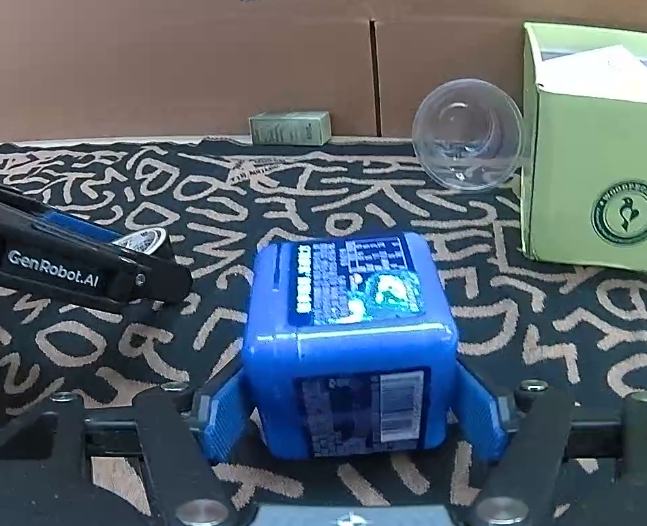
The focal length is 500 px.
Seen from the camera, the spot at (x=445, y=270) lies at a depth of 24 cm.
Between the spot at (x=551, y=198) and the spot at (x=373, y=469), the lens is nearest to the spot at (x=373, y=469).
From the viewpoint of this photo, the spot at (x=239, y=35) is 37 cm away.
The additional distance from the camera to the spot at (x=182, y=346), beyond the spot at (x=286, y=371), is 10 cm.
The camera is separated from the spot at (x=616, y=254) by 22 cm.
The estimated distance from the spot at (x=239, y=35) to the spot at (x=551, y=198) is 28 cm.
